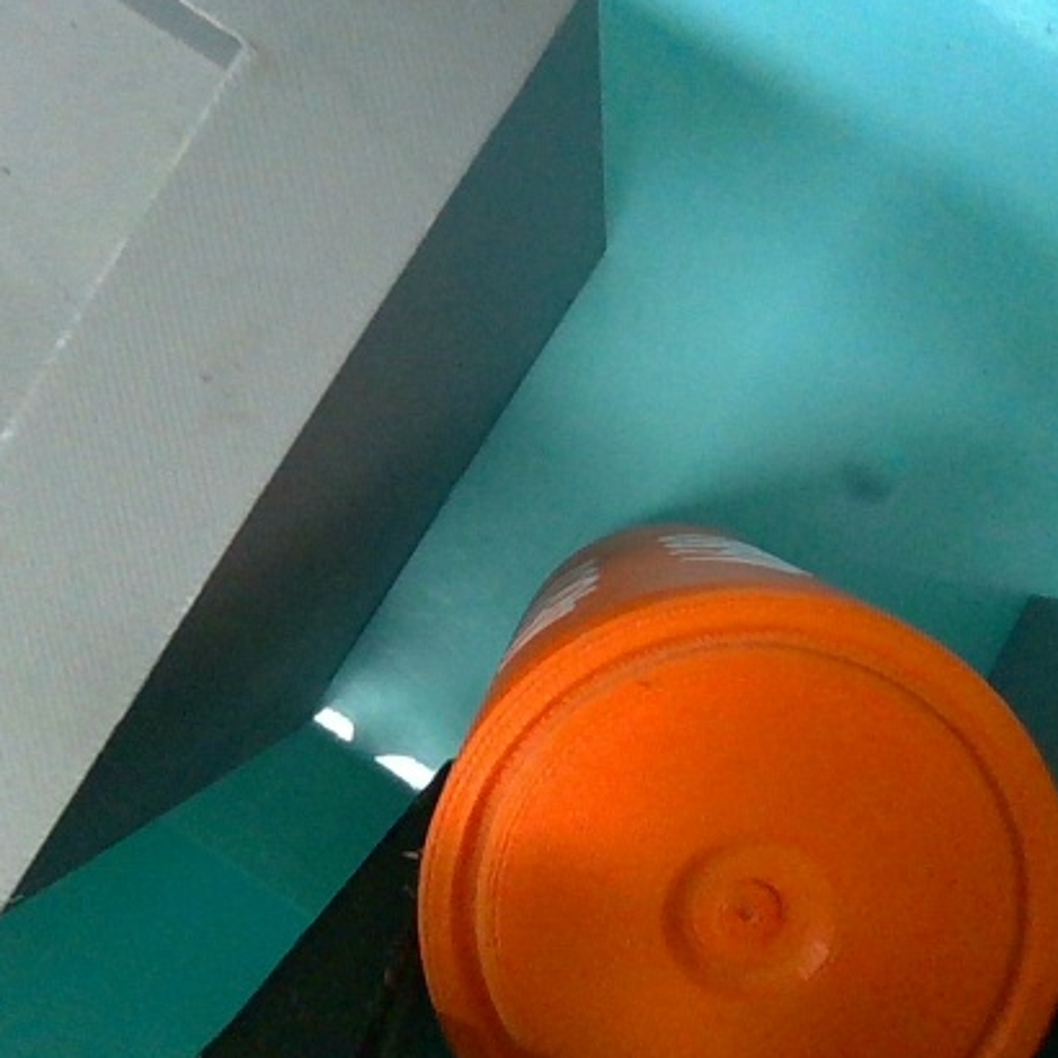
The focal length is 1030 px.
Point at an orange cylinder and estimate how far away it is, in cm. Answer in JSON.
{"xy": [752, 868], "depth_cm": 7.0}
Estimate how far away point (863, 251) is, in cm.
15.5
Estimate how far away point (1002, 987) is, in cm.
7.1
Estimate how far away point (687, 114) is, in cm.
15.5
